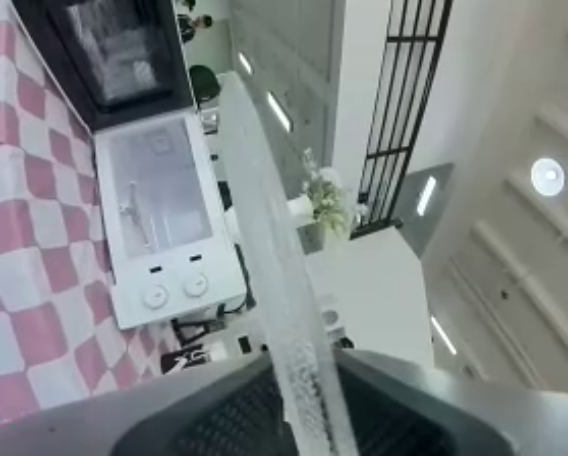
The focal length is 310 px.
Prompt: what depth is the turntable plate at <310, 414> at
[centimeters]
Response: 9.7 cm

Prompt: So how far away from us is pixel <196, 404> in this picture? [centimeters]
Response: 7.4 cm

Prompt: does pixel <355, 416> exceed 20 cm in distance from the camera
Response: No

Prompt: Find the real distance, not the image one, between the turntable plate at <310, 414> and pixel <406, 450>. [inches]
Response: 1.5 in

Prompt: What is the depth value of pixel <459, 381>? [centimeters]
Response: 7.5 cm

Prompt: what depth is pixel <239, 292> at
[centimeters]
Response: 63.8 cm

